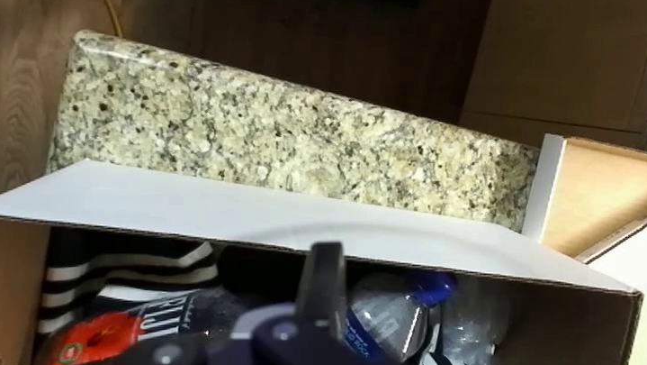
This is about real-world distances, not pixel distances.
> distance from the spot at pixel <258, 22> to the spot at pixel <143, 196>?
approx. 108.2 cm
> At what distance from the camera does the blue cap appear?
approx. 44.8 cm
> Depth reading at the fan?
I can't tell, because I don't see any fan.
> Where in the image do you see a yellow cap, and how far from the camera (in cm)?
I can't spot any yellow cap.
> Locate any box and estimate the distance from the camera (cm).
<530, 271>, 41.1 cm
